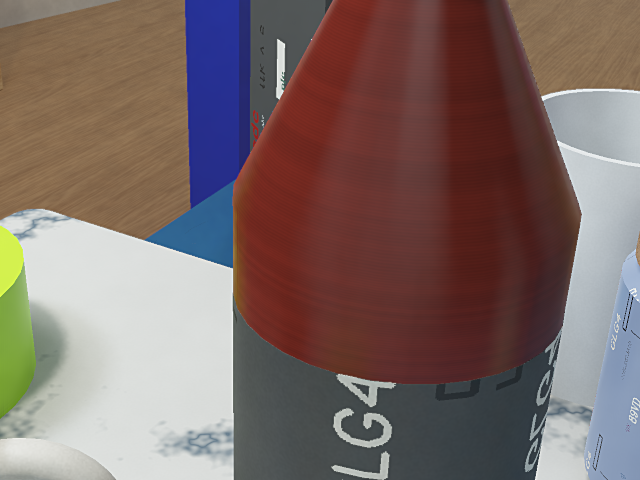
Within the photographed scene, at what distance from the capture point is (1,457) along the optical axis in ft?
0.74

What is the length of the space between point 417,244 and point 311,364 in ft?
0.10

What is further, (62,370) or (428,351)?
(62,370)

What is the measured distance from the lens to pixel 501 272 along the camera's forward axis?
161mm

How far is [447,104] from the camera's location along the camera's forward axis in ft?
0.52

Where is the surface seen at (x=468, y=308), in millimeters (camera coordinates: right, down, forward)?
(25, 12, 163)

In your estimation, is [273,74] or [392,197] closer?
[392,197]

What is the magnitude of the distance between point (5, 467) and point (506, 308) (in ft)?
0.42

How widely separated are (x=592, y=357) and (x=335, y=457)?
0.22m

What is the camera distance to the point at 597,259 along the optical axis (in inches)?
13.85

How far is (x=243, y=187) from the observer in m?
0.18

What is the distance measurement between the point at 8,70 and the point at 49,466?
273.1 centimetres

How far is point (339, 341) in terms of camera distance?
0.548 feet

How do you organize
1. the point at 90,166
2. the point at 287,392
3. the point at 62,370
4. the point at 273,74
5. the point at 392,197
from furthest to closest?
the point at 90,166, the point at 273,74, the point at 62,370, the point at 287,392, the point at 392,197

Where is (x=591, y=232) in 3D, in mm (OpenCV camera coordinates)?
(98, -3, 349)

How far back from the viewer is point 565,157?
346 mm

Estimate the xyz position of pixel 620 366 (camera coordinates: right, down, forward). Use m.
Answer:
(0.095, 0.040, 0.305)

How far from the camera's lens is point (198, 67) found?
1.41 meters

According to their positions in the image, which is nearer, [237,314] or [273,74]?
[237,314]

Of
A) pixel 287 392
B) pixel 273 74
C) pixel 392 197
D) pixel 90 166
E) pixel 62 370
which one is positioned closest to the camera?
pixel 392 197

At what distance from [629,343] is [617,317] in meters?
0.01

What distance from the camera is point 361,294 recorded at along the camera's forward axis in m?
0.16

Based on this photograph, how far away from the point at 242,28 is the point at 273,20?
90.9cm
